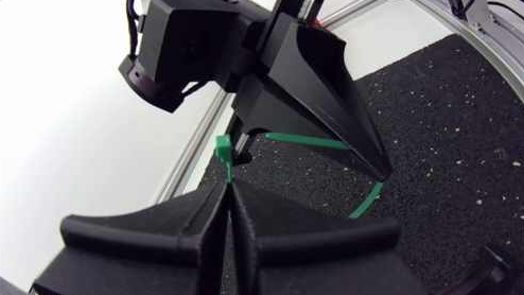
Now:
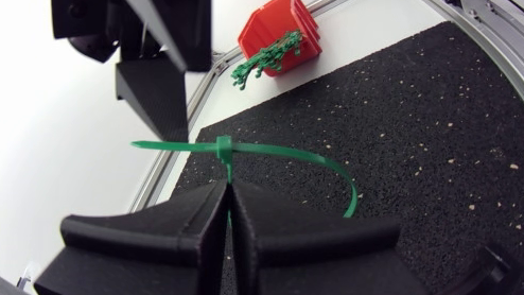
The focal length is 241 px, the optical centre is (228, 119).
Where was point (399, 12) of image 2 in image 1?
[408, 26]
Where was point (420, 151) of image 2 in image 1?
[431, 154]
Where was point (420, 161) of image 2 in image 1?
[431, 164]
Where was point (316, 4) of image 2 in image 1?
[329, 20]
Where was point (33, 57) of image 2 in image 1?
[53, 65]
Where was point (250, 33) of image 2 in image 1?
hidden
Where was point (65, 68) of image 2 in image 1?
[85, 77]
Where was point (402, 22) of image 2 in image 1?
[411, 36]
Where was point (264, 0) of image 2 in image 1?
hidden
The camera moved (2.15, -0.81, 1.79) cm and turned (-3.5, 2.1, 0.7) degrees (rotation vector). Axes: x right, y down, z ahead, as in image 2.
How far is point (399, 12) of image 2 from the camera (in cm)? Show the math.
In image 1: (408, 26)
Lens distortion: too large to triangulate
Estimated depth ≈ 36.8 cm
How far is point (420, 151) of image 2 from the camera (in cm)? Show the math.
In image 1: (431, 154)
Lens distortion: too large to triangulate
Estimated depth ≈ 18.4 cm
